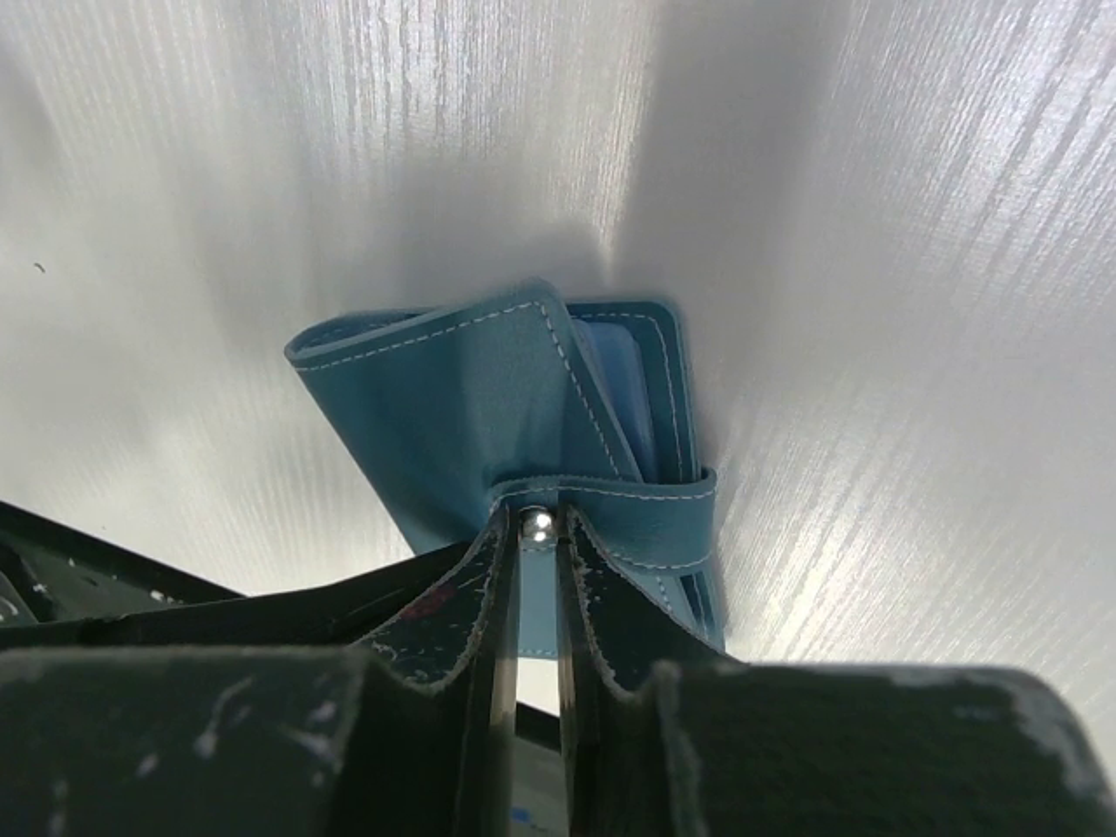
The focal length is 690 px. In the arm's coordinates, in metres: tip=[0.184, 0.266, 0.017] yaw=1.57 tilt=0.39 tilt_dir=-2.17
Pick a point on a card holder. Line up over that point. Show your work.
Card holder: pixel (443, 410)
Spot straight below the gripper: (563, 471)
Gap right in the image ≈ -0.021 m
Gap up in the image ≈ 0.023 m
Image right, in the arm's axes = (cos(yaw), sin(yaw)) = (cos(1.57), sin(1.57)) = (0.001, 1.000)
Image up, in the arm's axes = (-sin(yaw), cos(yaw)) = (-1.000, 0.001)
Move = gap right * image right + gap up * image up = -0.021 * (0.001, 1.000) + 0.023 * (-1.000, 0.001) = (-0.023, -0.021) m
New position = tip + move = (0.184, 0.266) + (-0.023, -0.021) = (0.161, 0.245) m
Length of the move = sqrt((-0.023)^2 + (-0.021)^2) = 0.031 m
Already lined up (within 0.02 m)? 0.031 >= 0.02, so no
